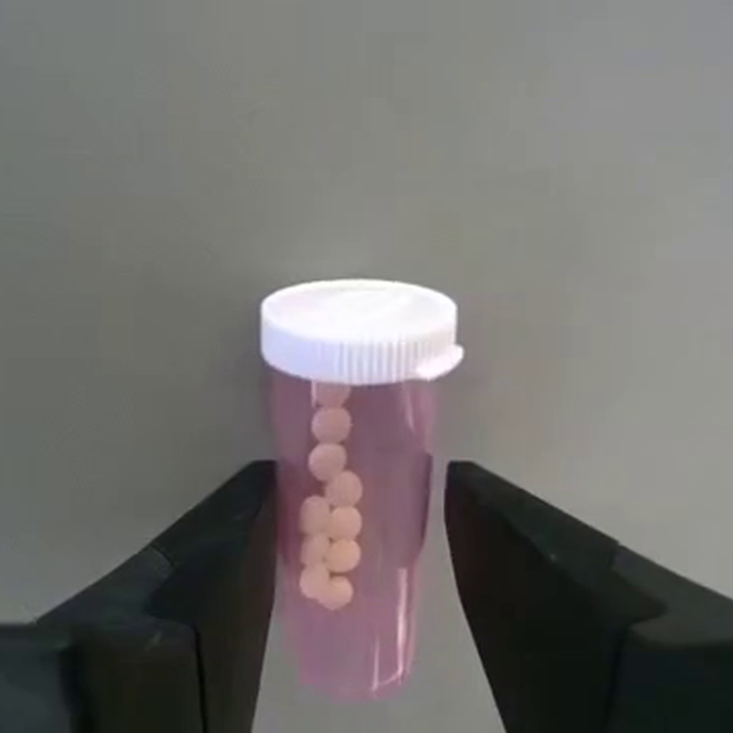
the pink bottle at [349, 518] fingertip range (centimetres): 1.2
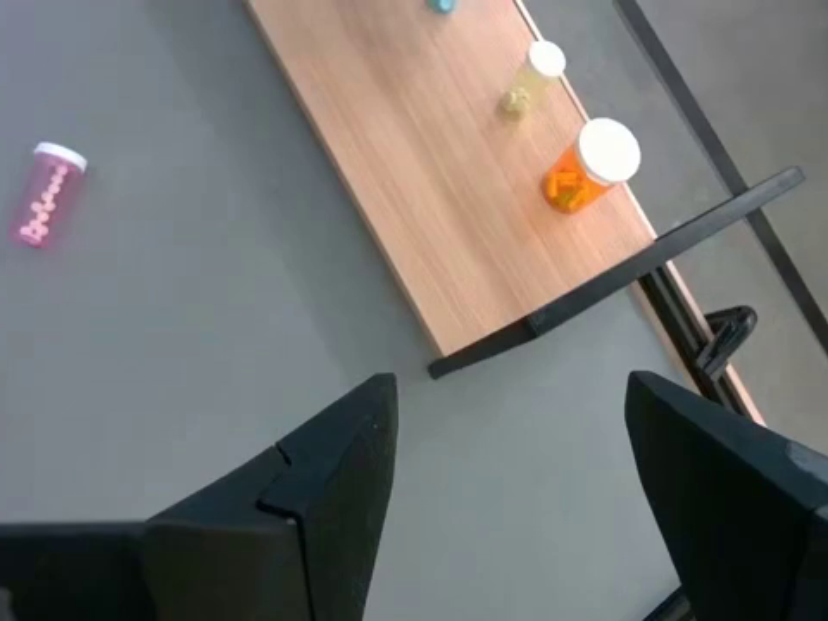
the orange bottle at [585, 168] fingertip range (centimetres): 28.1
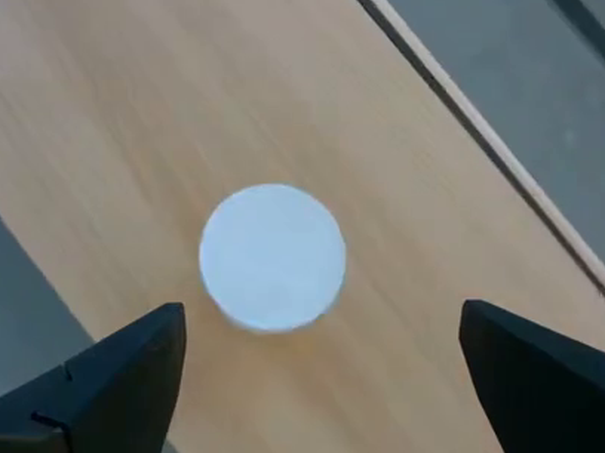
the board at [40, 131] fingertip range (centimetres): 16.9
